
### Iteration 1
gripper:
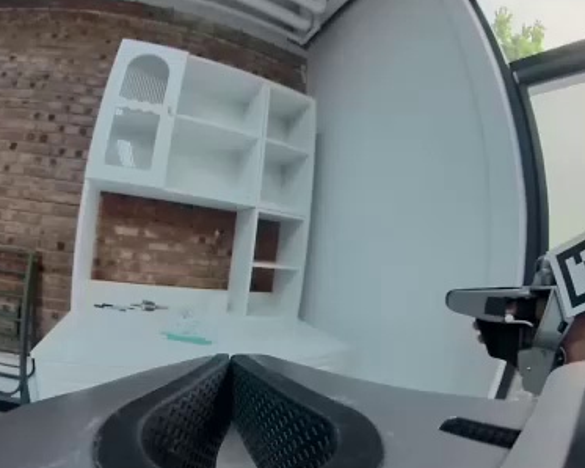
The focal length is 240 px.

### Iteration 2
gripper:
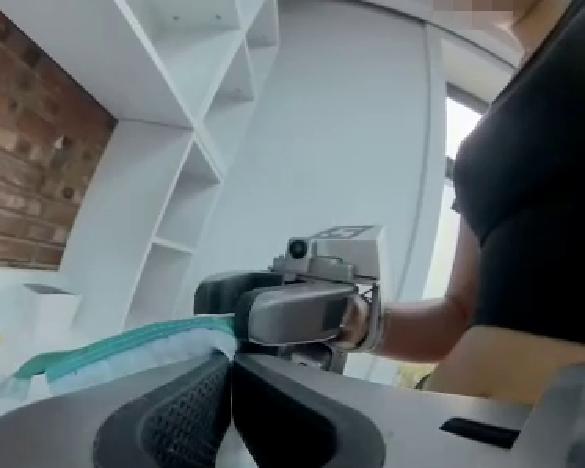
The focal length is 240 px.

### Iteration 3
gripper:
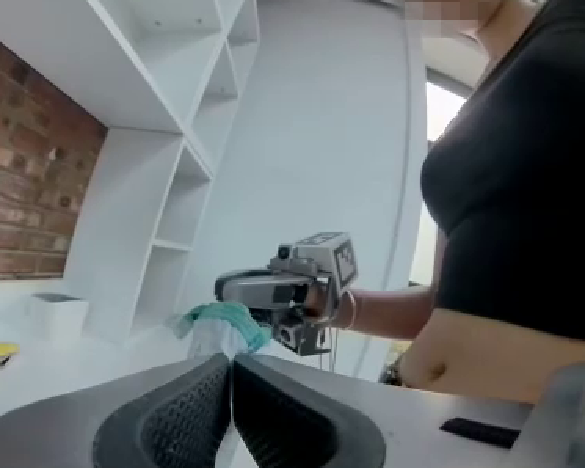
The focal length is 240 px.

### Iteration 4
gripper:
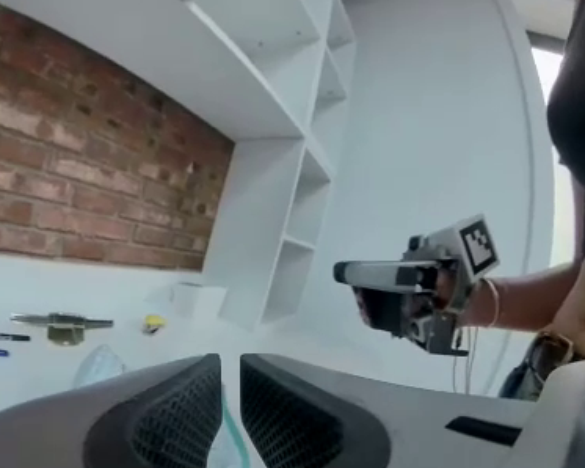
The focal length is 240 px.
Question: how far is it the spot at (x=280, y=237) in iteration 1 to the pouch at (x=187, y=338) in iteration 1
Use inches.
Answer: around 32.2 inches

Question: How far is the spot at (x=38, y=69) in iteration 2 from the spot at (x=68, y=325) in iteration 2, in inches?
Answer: around 21.8 inches

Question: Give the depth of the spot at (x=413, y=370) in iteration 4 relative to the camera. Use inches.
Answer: around 28.6 inches

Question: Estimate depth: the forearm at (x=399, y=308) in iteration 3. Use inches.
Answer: around 13.5 inches

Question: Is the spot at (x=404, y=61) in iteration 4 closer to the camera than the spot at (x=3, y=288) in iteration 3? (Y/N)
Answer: N

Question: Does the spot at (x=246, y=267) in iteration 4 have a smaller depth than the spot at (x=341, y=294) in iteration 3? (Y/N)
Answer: N

